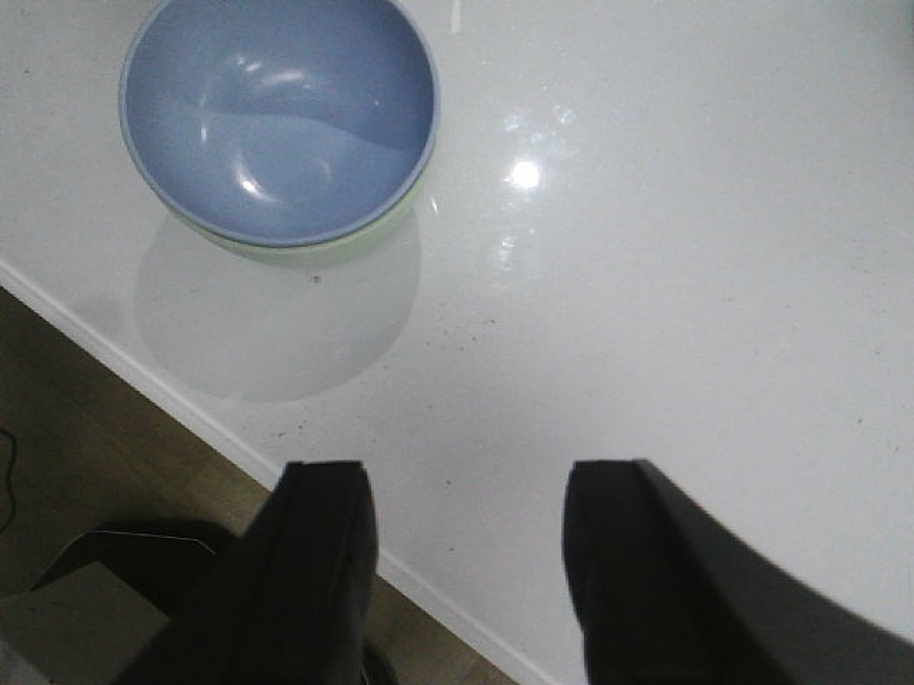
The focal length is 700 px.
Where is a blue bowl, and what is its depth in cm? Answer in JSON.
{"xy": [280, 117], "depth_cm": 36.3}
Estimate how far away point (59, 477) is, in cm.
99.7
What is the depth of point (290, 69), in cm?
35.9
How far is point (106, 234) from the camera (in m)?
0.36
